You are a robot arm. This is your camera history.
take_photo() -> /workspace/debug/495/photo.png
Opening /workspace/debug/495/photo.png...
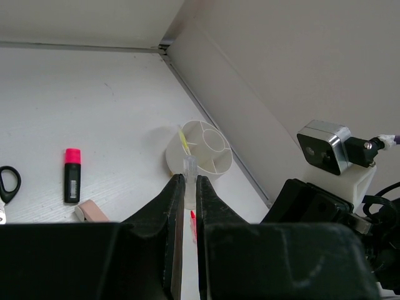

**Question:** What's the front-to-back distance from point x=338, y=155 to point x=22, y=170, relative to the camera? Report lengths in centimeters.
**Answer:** Approx. 20.1 cm.

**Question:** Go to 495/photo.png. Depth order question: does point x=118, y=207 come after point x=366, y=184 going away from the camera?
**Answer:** Yes.

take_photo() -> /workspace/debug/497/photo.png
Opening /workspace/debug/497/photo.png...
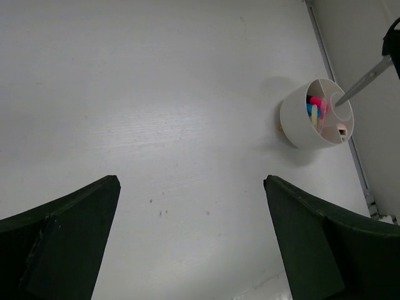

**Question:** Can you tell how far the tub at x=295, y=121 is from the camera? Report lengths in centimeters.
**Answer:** Approx. 51.2 cm.

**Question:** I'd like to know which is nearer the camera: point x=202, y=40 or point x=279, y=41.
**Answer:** Point x=202, y=40.

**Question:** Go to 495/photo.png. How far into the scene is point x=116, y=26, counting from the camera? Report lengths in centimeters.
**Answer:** Approx. 66.8 cm.

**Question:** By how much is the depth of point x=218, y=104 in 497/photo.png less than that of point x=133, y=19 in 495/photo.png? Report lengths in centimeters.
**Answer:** 17.8 cm.

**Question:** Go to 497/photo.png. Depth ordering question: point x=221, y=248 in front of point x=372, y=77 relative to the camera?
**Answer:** No.

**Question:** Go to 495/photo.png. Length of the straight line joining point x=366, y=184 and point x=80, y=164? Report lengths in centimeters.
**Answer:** Approx. 44.7 cm.

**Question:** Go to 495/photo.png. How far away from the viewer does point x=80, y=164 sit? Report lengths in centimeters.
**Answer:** Approx. 45.8 cm.

